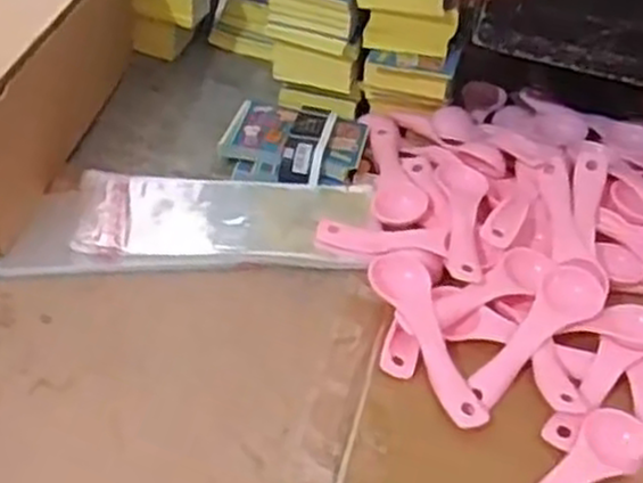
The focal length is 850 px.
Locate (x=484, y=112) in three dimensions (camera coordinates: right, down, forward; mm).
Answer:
(128, -102, 671)

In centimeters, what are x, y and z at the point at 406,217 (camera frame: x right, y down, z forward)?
(5.6, -1.6, 55.6)

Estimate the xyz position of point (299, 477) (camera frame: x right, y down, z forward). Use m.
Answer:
(-0.011, 0.115, 0.416)

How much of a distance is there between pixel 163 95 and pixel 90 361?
0.878 ft

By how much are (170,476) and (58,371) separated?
0.086m

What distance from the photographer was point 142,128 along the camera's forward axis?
61.0cm

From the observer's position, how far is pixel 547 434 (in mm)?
445

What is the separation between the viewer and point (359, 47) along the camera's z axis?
2.006 ft

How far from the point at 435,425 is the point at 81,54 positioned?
1.103ft

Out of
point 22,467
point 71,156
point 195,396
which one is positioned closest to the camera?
point 22,467

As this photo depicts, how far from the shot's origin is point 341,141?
596 mm

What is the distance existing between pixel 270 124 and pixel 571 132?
0.702 feet

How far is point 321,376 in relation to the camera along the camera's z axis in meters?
0.465

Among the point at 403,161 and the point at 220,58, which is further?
the point at 220,58

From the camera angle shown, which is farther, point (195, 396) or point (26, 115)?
point (26, 115)

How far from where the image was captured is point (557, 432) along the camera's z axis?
445 mm

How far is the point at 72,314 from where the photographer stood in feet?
1.561

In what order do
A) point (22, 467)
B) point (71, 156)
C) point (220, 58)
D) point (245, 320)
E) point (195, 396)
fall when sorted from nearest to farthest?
point (22, 467) < point (195, 396) < point (245, 320) < point (71, 156) < point (220, 58)

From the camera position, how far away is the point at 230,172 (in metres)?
0.595

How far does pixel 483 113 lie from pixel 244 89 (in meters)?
0.190

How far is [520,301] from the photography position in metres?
0.516

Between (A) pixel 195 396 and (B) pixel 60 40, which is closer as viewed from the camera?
(A) pixel 195 396

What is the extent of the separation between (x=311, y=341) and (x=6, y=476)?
0.175 metres
